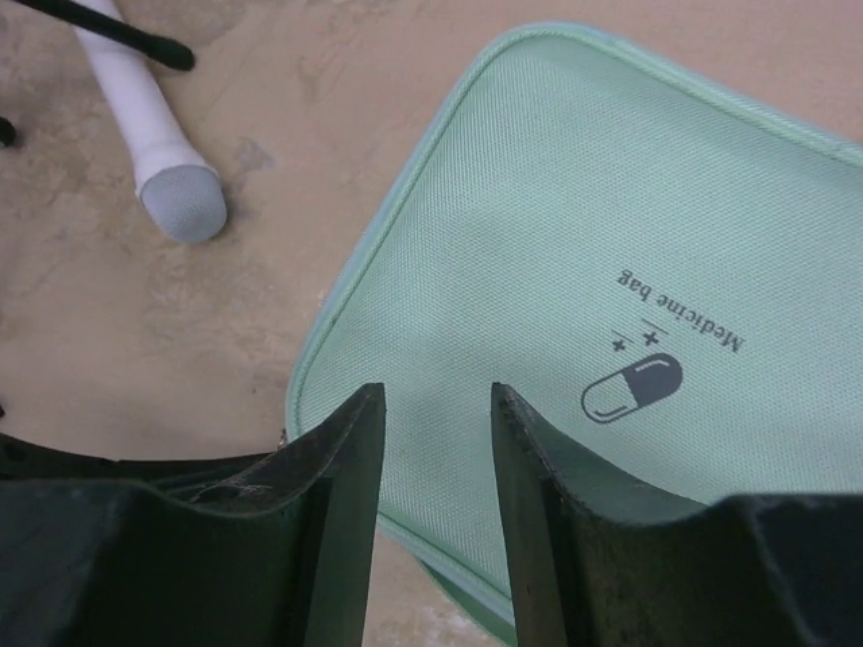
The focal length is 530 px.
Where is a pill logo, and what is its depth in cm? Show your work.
Position in the image: (649, 380)
Edge pixels: (584, 411), (680, 366)
Size in pixels = √((680 - 584)² + (411 - 366)²) = 106 px
True size ≈ 4.0 cm
Distance = focal length · true size / size in pixels = 530 · 4.0 / 106 = 20.0 cm
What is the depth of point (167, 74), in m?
0.367
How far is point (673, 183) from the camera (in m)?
0.206
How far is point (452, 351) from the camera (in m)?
0.219
